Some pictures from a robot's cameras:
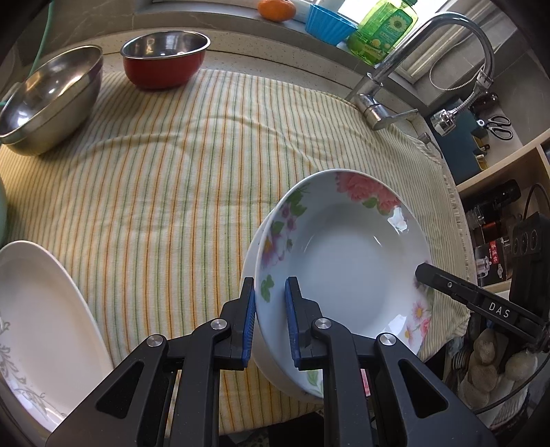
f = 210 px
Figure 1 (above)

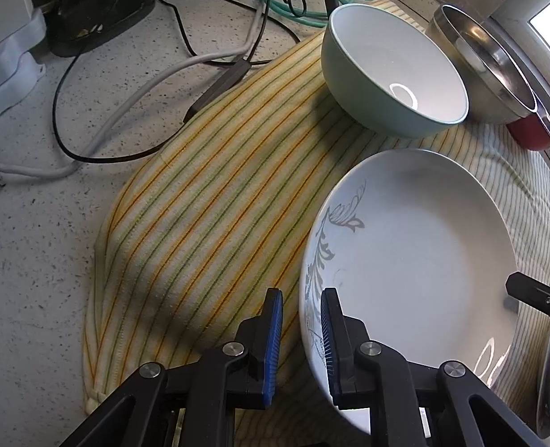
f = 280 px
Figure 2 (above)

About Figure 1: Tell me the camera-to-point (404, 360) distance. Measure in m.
It's about 0.052 m away.
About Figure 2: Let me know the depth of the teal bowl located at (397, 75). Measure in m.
Maybe 0.177 m.
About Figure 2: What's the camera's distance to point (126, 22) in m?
About 0.195 m from the camera.
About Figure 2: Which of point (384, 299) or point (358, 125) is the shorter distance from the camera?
Closer: point (384, 299)
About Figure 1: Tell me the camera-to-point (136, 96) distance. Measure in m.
About 0.175 m from the camera.
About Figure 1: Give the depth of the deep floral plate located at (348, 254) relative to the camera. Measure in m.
It's roughly 0.164 m from the lens.
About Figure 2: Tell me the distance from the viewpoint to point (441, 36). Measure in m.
The camera is 0.166 m from point (441, 36).
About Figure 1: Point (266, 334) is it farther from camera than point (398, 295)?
no
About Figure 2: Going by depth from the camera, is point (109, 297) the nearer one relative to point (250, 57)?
yes
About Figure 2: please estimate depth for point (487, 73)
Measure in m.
About 0.146 m.
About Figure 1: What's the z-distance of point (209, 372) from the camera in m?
The depth is 0.052 m.
